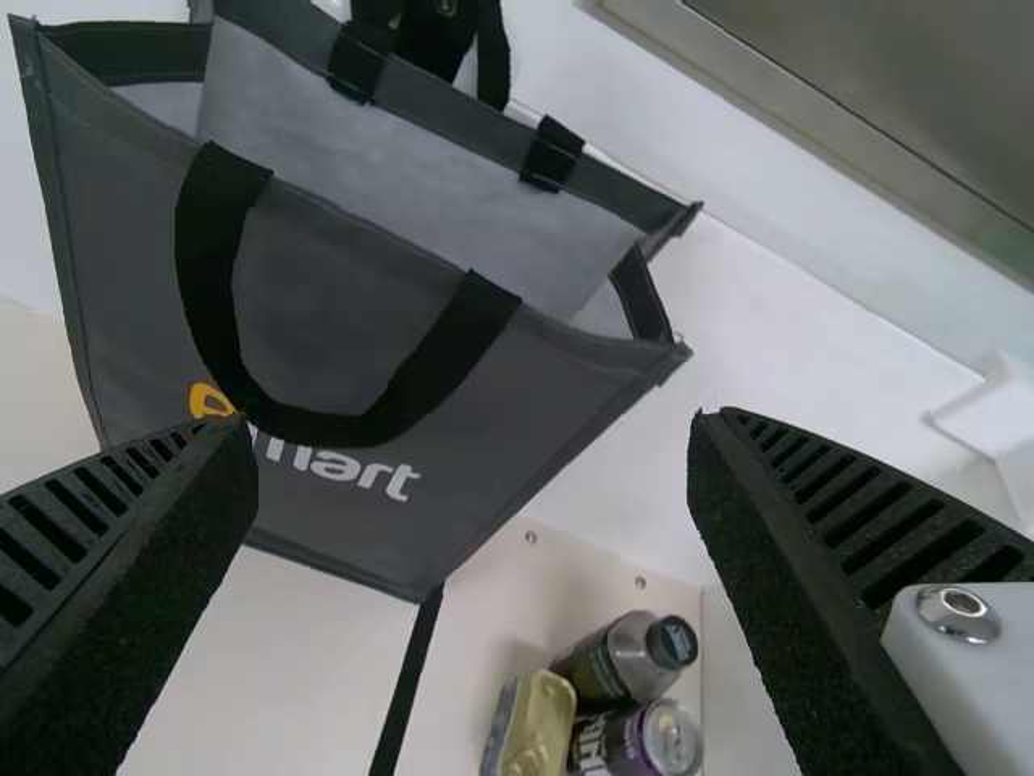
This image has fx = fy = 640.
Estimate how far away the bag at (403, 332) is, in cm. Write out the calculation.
Real span ≈ 29.5 cm
Edge pixels: (36, 153), (602, 429)
Span in pixels = √((602 − 36)² + (429 − 153)²) = 630 px
Distance = focal length × real span / span in pixels = 640 × 29.5 / 630 = 30.0 cm
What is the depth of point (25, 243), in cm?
51.6
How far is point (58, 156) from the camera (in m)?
0.273
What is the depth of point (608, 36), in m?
0.473
